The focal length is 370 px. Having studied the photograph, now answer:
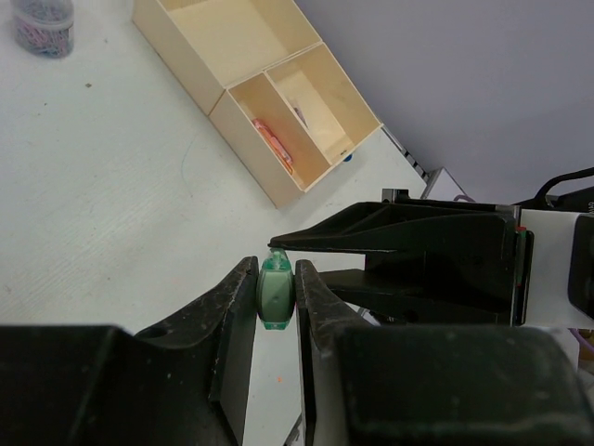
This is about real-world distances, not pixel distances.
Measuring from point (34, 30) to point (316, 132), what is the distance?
39.6 centimetres

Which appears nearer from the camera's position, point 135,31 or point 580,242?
point 580,242

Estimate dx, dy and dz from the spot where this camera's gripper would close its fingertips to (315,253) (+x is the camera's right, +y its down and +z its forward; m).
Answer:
(0.043, 0.024, 0.406)

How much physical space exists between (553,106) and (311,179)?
42.9cm

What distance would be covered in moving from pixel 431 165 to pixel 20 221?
0.729 m

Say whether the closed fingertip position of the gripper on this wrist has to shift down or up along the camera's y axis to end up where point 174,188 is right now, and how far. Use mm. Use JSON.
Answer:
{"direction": "up", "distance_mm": 66}

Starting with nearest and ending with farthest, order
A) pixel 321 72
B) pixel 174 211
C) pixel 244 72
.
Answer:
pixel 174 211 → pixel 244 72 → pixel 321 72

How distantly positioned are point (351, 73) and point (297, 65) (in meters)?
0.174

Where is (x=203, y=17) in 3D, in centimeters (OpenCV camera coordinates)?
(-13.3, -32.3, 55.8)

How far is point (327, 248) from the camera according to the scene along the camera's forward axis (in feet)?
0.667

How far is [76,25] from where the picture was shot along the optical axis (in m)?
0.453

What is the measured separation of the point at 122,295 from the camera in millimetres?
401

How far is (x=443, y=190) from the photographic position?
0.765 metres

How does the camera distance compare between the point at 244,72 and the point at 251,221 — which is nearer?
the point at 251,221

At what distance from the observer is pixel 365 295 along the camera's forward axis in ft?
0.665

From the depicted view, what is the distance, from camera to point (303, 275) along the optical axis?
0.425ft

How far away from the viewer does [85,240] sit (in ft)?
1.300

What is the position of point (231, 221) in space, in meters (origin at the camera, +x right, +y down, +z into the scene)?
(-0.079, -0.007, 0.495)

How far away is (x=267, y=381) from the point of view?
1.516 ft

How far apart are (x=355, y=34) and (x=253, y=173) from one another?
14.47 inches

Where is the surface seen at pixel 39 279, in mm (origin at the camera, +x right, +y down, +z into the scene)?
(-254, 53, 365)

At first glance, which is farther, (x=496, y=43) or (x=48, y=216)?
(x=496, y=43)

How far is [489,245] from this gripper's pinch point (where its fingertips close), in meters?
0.104

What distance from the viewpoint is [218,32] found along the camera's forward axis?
1.856ft

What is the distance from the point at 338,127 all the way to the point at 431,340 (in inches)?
25.22

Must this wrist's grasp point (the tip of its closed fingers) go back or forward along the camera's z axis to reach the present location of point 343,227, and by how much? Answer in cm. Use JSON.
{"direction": "forward", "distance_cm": 7.9}

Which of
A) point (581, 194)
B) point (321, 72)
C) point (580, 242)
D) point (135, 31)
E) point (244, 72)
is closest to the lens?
point (580, 242)
